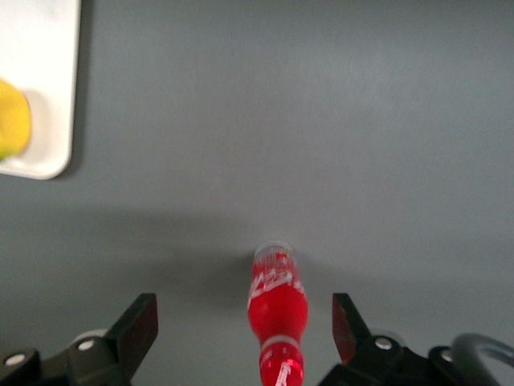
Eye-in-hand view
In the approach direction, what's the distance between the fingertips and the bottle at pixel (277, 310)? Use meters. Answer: approx. 0.069 m
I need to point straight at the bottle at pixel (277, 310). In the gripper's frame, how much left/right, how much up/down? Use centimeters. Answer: 2.2 cm to the right, 4.2 cm down
